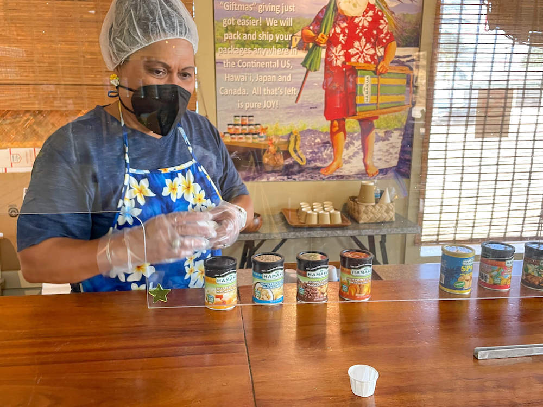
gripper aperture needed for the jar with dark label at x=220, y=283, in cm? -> The breadth of the jar with dark label at x=220, y=283 is about 6 cm.
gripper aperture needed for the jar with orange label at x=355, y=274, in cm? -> The breadth of the jar with orange label at x=355, y=274 is about 6 cm.
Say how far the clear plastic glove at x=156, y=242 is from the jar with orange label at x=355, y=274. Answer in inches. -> The estimated distance from the jar with orange label at x=355, y=274 to the clear plastic glove at x=156, y=242 is 15 in.
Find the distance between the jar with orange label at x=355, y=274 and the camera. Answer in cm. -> The jar with orange label at x=355, y=274 is at a depth of 120 cm.
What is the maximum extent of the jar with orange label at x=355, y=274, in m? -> The actual length of the jar with orange label at x=355, y=274 is close to 0.10 m.
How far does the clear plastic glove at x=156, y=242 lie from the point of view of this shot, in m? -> The range from the camera to the clear plastic glove at x=156, y=242 is 1.15 m.
